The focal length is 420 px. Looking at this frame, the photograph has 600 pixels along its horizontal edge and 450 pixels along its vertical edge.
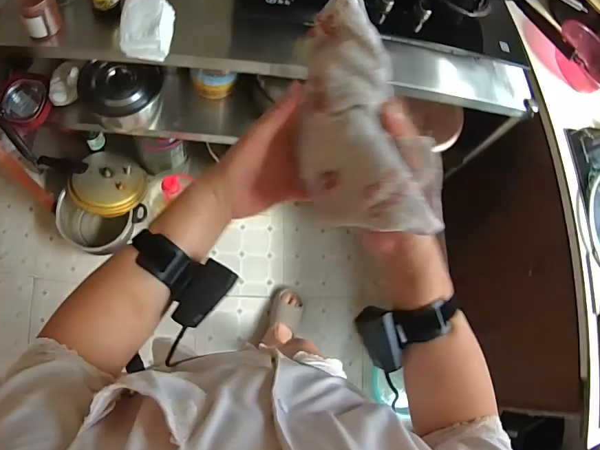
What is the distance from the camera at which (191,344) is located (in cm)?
137.6

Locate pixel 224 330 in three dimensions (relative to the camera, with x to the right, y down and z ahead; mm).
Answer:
(-255, 376, 1439)

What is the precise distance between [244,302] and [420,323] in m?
1.127

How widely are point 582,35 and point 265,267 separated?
4.428ft

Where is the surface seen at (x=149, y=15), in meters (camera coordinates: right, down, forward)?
(-0.290, -0.402, 0.709)

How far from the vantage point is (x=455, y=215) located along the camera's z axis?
1340mm

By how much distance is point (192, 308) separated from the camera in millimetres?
386

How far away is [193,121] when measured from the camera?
1.194 m

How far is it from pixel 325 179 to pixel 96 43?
751 millimetres

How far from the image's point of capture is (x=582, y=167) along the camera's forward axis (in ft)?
3.073

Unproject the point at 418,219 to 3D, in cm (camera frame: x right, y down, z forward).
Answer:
(9.7, -0.3, 33.9)

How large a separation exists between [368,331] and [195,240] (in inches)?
7.58

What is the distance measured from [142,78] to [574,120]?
117.5 centimetres

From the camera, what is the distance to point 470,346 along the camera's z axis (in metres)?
0.396

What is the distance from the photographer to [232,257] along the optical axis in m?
1.434

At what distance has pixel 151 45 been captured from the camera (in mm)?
722

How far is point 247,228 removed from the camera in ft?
4.997
